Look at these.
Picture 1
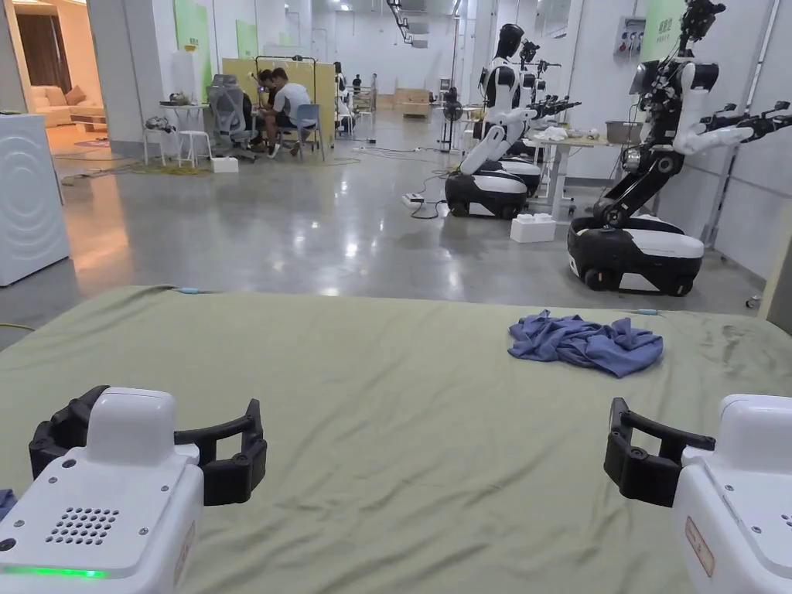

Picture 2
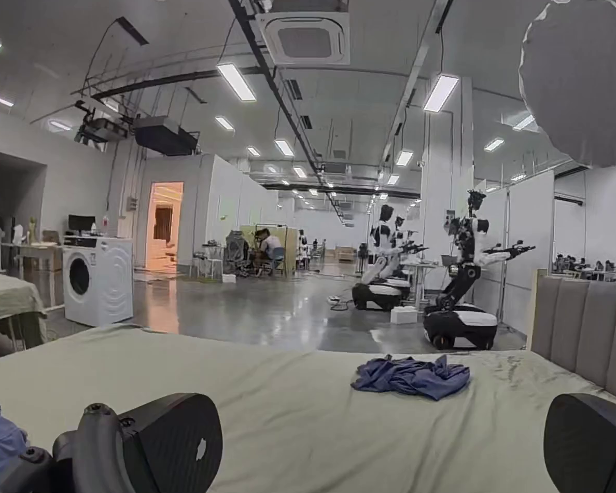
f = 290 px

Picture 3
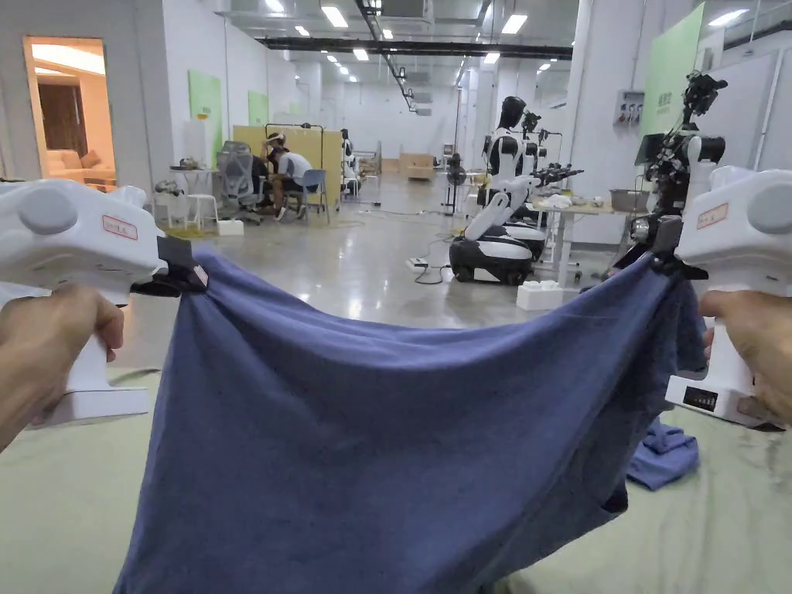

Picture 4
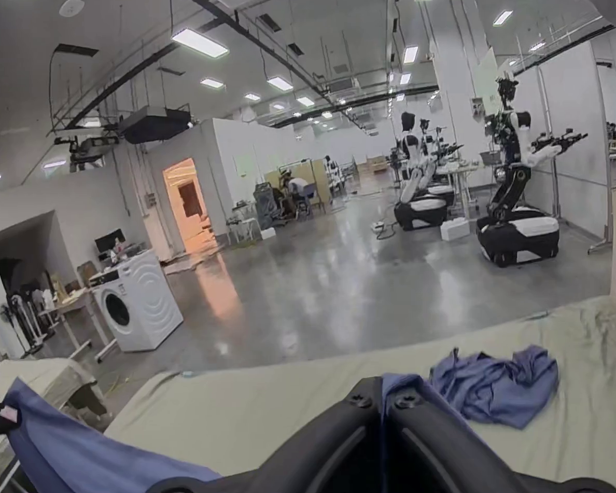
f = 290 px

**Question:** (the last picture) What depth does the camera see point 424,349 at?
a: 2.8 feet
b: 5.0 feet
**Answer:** a

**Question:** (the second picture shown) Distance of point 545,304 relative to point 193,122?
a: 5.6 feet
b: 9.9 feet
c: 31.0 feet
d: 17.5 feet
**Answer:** c

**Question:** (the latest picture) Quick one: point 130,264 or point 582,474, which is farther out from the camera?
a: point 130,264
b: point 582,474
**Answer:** a

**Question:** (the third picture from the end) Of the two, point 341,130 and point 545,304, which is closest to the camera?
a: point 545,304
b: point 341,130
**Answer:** a

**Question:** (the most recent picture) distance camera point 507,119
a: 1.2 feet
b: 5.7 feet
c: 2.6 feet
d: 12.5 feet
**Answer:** b

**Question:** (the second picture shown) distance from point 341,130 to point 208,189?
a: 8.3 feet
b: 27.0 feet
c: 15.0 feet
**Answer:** c

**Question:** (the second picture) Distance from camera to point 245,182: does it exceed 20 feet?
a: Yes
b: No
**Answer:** a

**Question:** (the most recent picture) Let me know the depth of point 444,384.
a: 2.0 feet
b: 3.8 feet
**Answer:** a

